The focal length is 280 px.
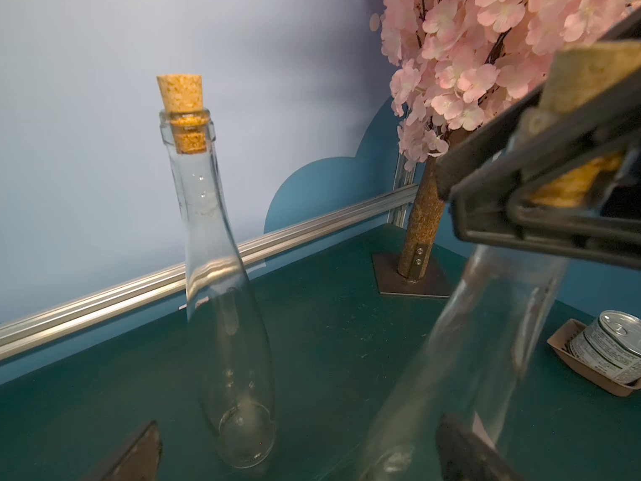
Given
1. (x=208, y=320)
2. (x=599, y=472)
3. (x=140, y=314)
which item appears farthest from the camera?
(x=140, y=314)

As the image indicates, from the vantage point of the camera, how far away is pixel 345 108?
58.8cm

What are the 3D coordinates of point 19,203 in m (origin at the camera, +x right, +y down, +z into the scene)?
(-0.363, -0.042, 0.311)

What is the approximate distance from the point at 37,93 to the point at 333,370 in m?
0.475

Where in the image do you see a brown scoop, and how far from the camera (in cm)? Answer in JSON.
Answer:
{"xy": [561, 341], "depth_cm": 46.1}

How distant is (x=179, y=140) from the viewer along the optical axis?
15.3cm

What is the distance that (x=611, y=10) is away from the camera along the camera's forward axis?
0.910 ft

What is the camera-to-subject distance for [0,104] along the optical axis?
0.277 meters

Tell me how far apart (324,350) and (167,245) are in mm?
302

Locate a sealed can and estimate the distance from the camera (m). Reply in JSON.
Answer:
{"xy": [623, 354], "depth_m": 0.386}

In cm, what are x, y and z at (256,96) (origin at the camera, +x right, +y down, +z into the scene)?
(-10.6, -21.2, 45.8)

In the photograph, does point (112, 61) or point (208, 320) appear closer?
point (208, 320)

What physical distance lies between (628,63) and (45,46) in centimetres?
44.7

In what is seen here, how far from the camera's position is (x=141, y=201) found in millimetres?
400

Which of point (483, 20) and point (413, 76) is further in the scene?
point (413, 76)

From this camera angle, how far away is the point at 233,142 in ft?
1.506

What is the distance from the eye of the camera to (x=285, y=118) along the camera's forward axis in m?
0.505

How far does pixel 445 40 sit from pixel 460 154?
350 millimetres

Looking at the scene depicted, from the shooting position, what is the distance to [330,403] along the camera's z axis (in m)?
0.355
